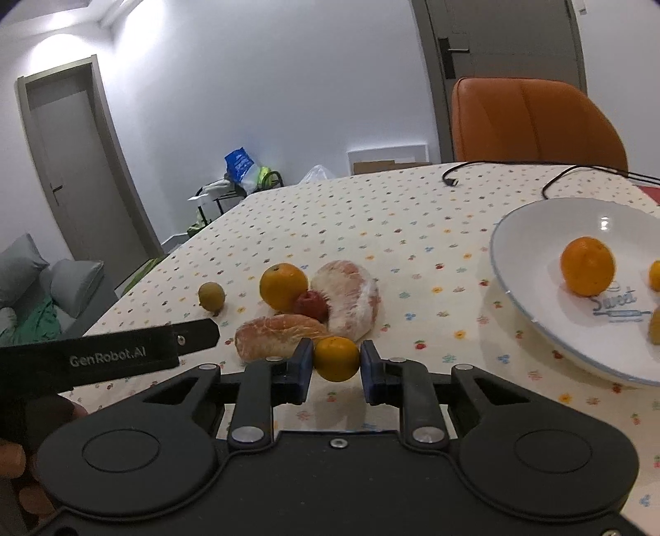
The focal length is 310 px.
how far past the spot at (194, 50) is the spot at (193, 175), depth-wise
0.60 m

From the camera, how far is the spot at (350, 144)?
1.65 m

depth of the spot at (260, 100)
1.63 m

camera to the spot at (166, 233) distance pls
2.52 m

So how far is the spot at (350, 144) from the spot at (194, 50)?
1.30 m

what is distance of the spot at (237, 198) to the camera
2.02 m

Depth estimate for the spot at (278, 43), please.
1.39 m

